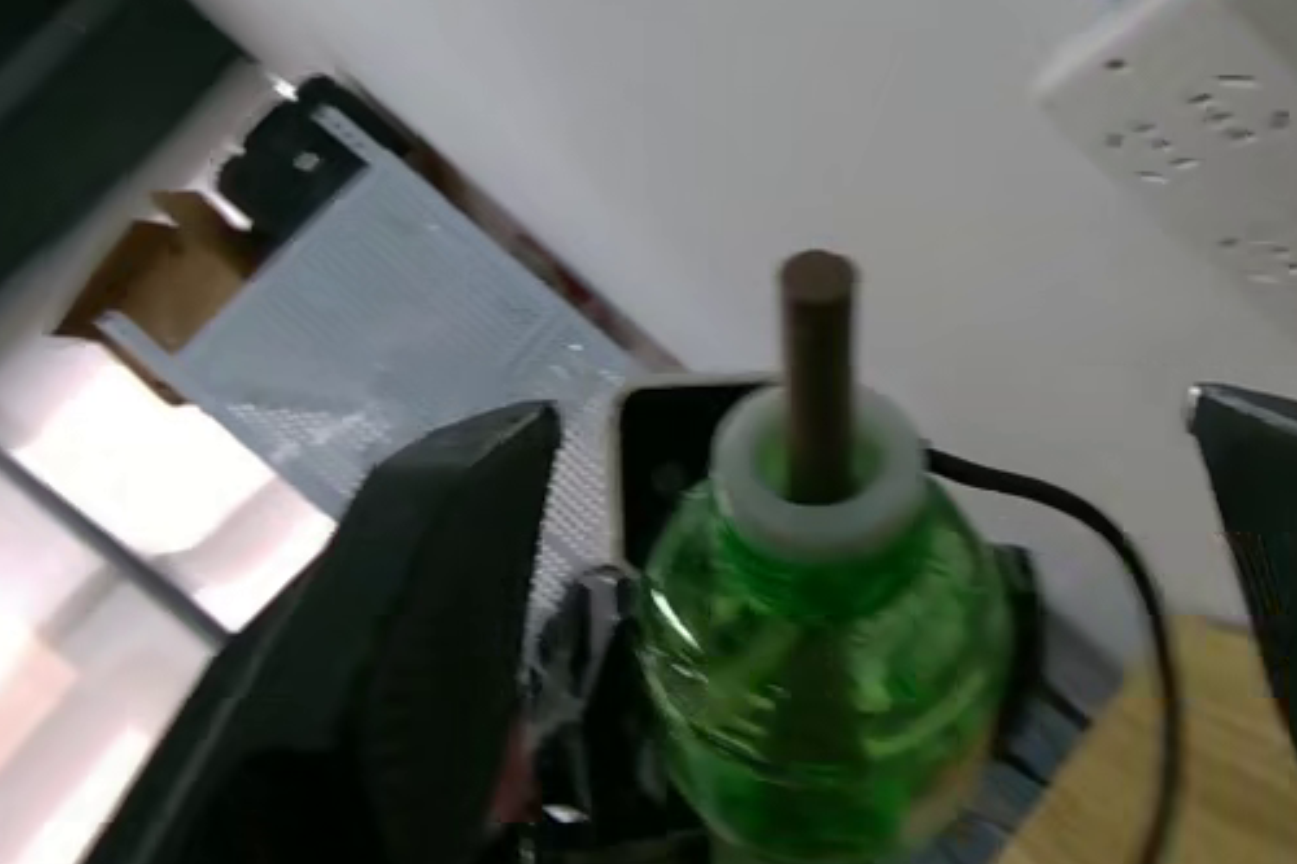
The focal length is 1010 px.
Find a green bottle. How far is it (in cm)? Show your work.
Location: (823, 642)
Edge pixels: (642, 630), (1010, 630)
Apparent span = 1010 - 642 = 368 px
True span ≈ 4.0 cm
Depth = focal length * true span / apparent span = 1010 * 4.0 / 368 = 11.0 cm
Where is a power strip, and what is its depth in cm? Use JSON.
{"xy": [1267, 102], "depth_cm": 21.6}
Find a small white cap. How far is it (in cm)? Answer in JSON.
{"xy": [852, 530], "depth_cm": 9.6}
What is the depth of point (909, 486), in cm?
9.8
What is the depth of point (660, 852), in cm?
17.2
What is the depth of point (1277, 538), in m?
0.089
